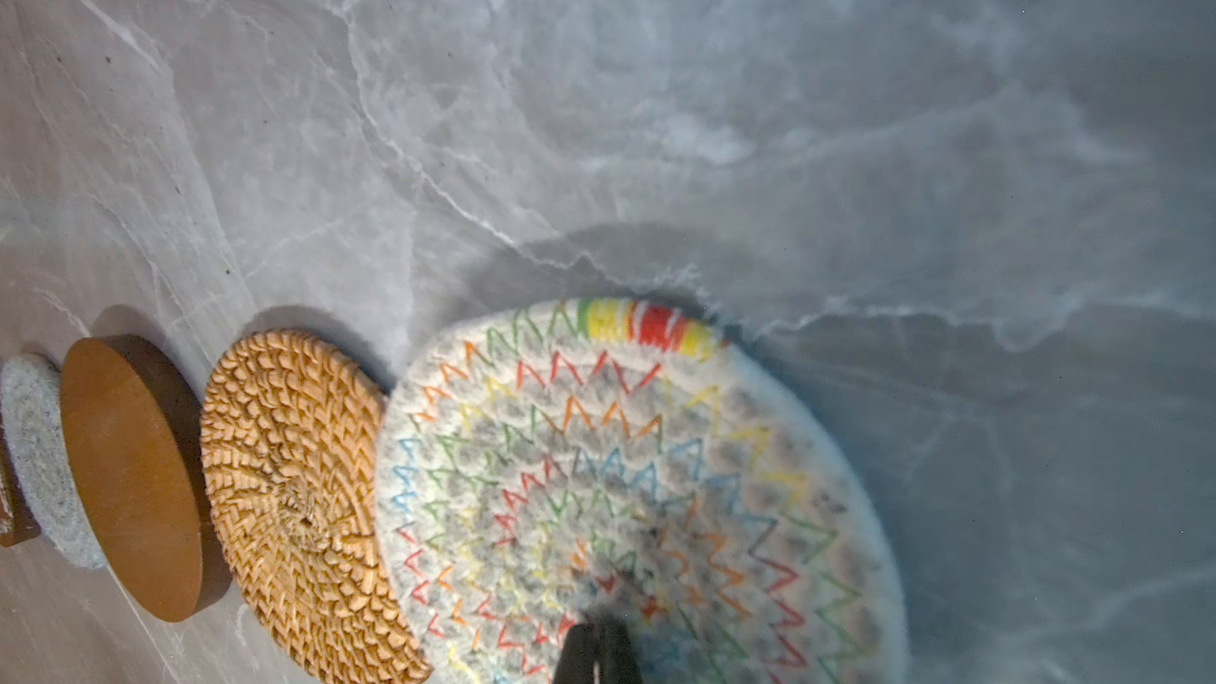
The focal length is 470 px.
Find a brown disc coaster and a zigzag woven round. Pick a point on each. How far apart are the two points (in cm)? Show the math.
Brown disc coaster: at (129, 404), depth ≈ 17.0 cm
Zigzag woven round: at (293, 401), depth ≈ 13.0 cm
Difference across the image ≈ 8.5 cm
Depth difference = 17.0 − 13.0 = 4.0 cm
Straight-line distance = √(difference across the image² + depth difference²) = √(8.5² + 4.0²) = 9.4 cm
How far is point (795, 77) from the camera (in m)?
0.069
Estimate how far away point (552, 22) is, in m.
0.085
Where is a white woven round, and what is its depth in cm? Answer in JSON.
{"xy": [40, 480], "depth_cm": 25.0}
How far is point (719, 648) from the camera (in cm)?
8.4
